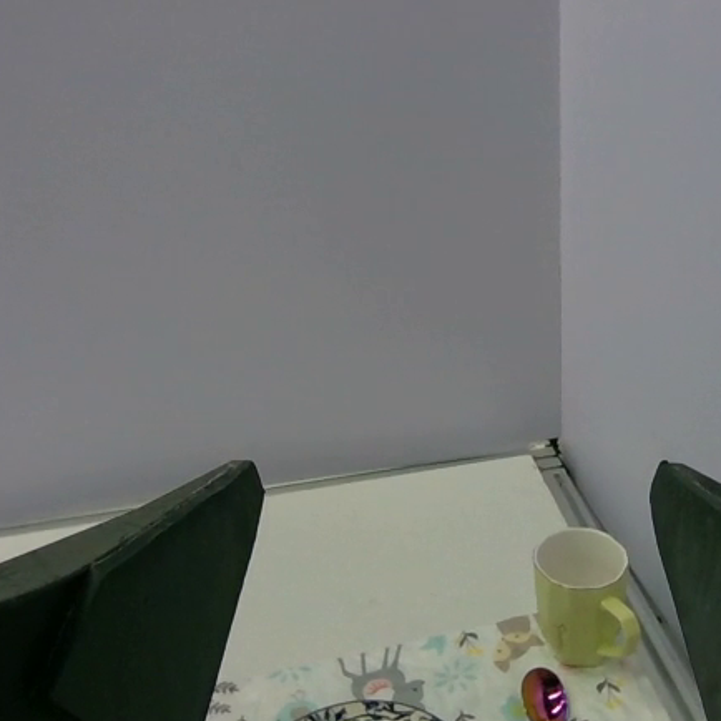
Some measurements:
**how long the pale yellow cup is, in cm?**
about 12.4 cm

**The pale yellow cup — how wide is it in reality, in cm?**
about 7.9 cm

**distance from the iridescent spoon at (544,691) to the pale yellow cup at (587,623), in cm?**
about 6.9 cm

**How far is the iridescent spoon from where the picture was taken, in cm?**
about 56.0 cm

